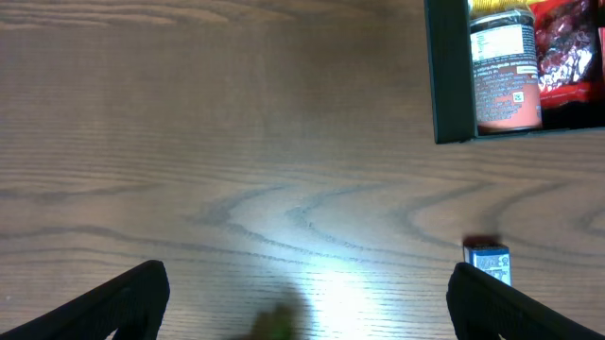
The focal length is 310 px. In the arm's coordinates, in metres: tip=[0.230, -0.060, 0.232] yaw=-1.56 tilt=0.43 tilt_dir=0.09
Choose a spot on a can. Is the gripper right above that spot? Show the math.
Can: pixel (503, 39)
Spot straight below the gripper: (310, 195)
Gap right in the picture ≈ 0.164 m
Gap up in the picture ≈ 0.144 m
Picture right, in the arm's axes = (cos(yaw), sin(yaw)) = (cos(-1.56), sin(-1.56)) = (0.011, -1.000)
Picture up, in the arm's axes = (-sin(yaw), cos(yaw)) = (1.000, 0.011)
Move = gap right × picture right + gap up × picture up = 0.164 × (0.011, -1.000) + 0.144 × (1.000, 0.011) = (0.146, -0.162) m
New position = tip + move = (0.230, -0.060) + (0.146, -0.162) = (0.376, -0.222) m
Distance to move = √(0.146² + (-0.162)²) = 0.218 m
Lined up (within 0.02 m)? 0.218 ≥ 0.02, so no
